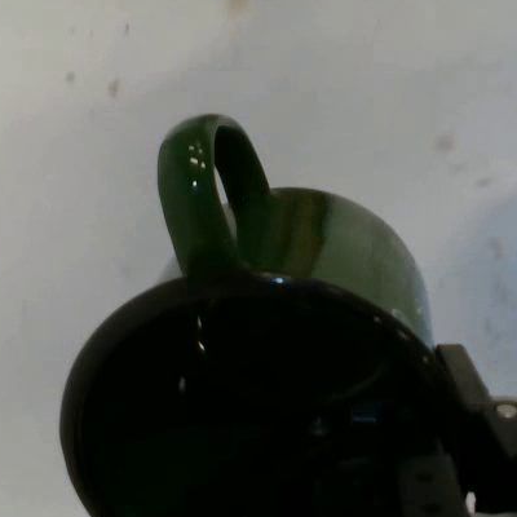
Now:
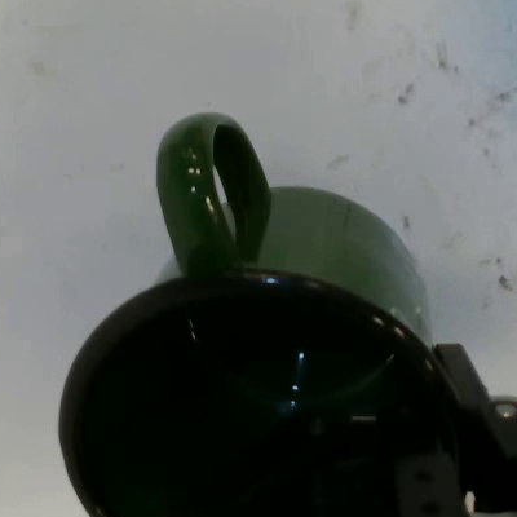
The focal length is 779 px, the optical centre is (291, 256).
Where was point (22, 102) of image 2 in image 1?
[102, 285]
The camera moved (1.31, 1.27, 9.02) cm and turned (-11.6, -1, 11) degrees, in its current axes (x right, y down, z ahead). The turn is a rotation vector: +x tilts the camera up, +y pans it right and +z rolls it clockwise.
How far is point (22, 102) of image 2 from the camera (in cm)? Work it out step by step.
Match in image 1: (102, 285)
Lens distortion: small
With the camera's turn undone = (102, 285) rotated by (11.6, 1, -11) degrees = (109, 162)
Parallax in x = 109 - 22 = 87 px
Pixels from centre = 109 - 291 = -182 px
Depth = (focal length · move right - pixels from centre · move ahead) / parallax = (779 · 1.31 - (-182) · 9.02) / 87 = (1020.49 - (-1641.64)) / 87 = 2662.13 / 87 = 30.6 cm
